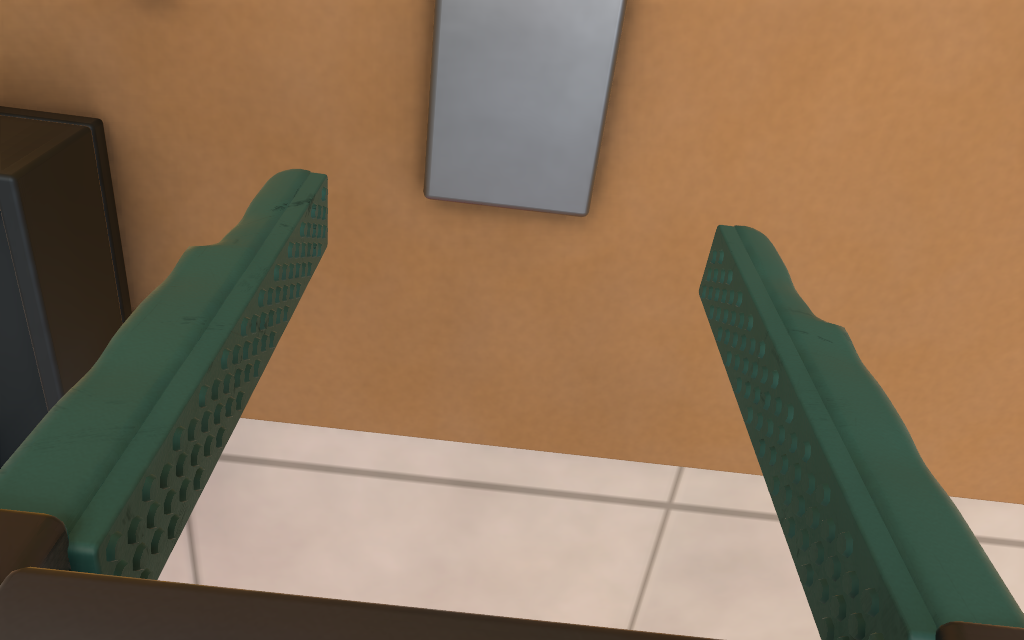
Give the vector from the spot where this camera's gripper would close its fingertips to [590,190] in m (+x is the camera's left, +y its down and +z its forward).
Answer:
(-0.030, -0.034, 0.147)

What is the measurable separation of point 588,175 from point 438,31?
0.078m

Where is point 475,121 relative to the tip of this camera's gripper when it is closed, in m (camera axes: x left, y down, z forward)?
(0.016, -0.058, 0.133)

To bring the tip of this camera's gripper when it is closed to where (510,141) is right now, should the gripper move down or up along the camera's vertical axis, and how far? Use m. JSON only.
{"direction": "up", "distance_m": 0.051}

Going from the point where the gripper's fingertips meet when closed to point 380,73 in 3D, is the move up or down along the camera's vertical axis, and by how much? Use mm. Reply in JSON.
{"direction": "up", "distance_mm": 77}

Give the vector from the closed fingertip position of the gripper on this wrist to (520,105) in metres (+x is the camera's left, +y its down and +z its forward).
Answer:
(-0.002, -0.063, 0.129)

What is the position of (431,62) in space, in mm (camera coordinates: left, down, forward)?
(30, -95, 291)

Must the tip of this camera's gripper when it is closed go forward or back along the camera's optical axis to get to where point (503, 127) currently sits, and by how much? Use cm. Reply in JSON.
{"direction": "forward", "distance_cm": 13.4}

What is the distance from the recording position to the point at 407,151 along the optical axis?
1.056 feet

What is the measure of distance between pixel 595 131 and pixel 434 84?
0.207ft

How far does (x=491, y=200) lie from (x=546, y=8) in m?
0.076

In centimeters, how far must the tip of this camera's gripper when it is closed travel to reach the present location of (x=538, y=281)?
18.5

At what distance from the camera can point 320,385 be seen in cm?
38.5

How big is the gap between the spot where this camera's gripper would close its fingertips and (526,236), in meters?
0.174

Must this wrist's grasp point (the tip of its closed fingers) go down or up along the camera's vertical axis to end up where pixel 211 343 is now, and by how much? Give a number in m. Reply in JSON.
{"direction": "down", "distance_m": 0.021}

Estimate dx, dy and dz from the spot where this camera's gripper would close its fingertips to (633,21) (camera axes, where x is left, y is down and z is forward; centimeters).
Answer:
(-4.4, -9.3, 12.6)

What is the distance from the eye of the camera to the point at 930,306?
1.161 ft

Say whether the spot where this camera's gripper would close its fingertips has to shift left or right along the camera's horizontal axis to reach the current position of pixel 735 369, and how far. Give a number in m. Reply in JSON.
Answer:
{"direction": "right", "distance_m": 0.038}

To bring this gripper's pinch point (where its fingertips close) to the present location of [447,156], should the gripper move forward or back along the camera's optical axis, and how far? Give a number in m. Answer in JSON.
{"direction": "forward", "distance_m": 0.141}

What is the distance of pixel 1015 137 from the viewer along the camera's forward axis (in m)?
0.313
